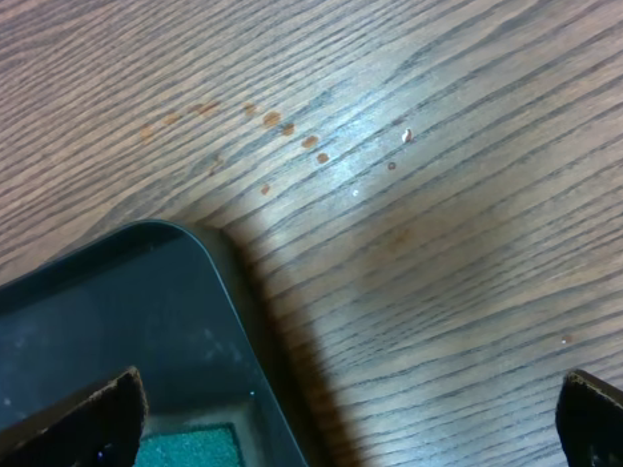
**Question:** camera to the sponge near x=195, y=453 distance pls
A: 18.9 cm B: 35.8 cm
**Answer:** A

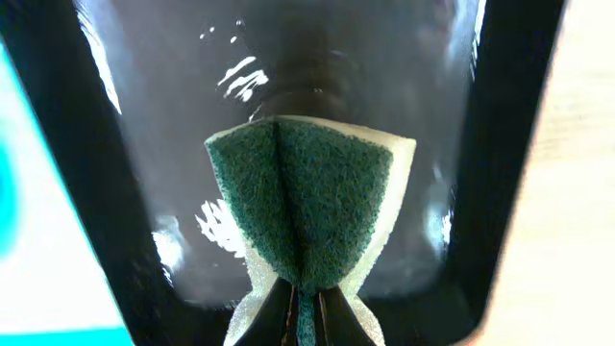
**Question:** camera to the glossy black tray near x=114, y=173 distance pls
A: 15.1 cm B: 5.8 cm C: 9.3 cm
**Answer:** A

